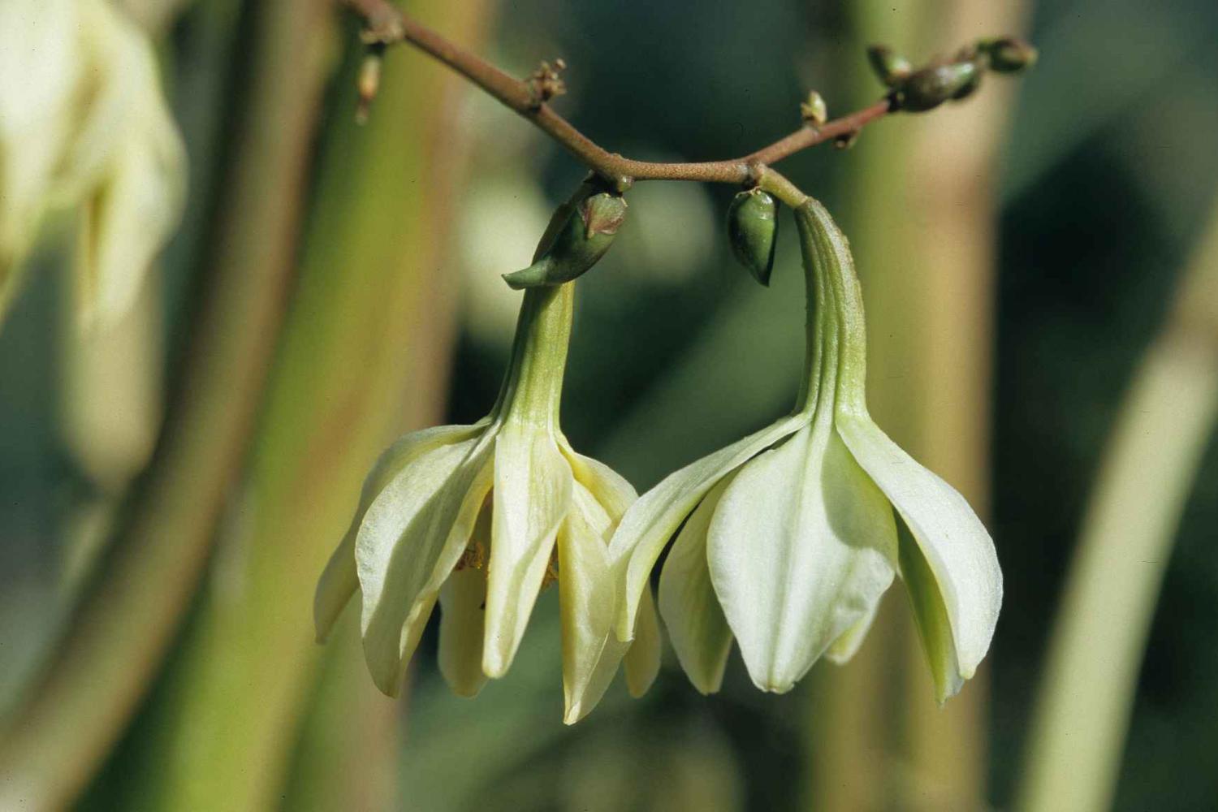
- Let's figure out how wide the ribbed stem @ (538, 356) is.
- 7 mm
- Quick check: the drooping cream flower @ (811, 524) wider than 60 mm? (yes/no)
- No
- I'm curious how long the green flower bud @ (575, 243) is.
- 16 mm
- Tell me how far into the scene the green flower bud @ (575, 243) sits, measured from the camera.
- 217 mm
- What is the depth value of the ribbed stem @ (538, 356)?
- 244 mm
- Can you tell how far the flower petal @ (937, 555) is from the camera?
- 224 mm
